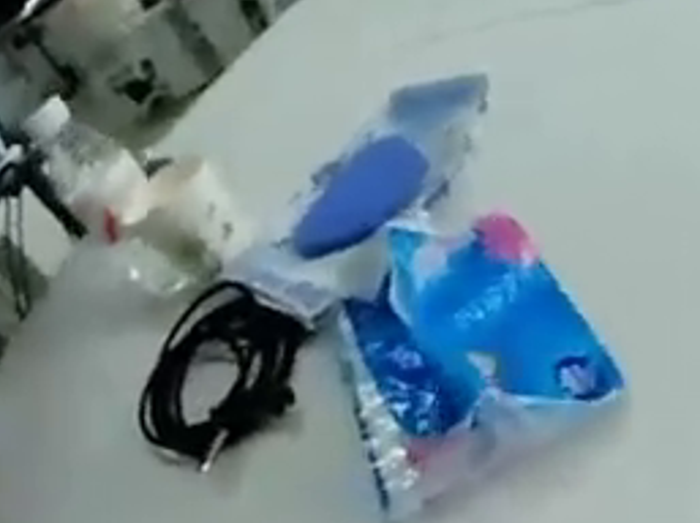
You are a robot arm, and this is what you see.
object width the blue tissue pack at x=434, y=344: 4.3 inches.
